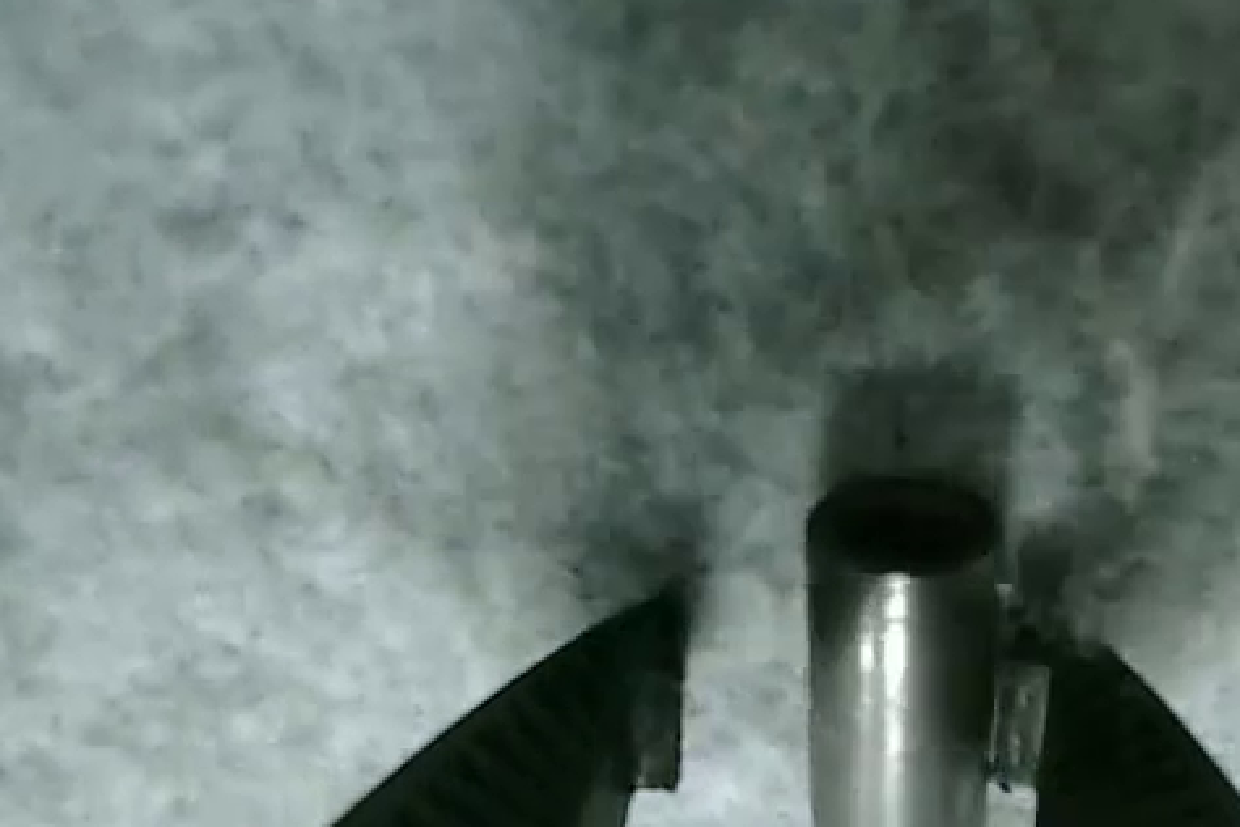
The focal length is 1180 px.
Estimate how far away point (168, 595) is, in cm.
11.8
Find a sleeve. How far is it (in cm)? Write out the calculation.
Position in the image: (901, 681)
Endpoints: (810, 674), (999, 671)
Size in pixels = √((999 - 810)² + (674 - 671)²) = 189 px
Real size ≈ 1.8 cm
Depth = focal length · real size / size in pixels = 1180 · 1.8 / 189 = 11.2 cm
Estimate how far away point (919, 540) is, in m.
0.107
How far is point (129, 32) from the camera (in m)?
0.098
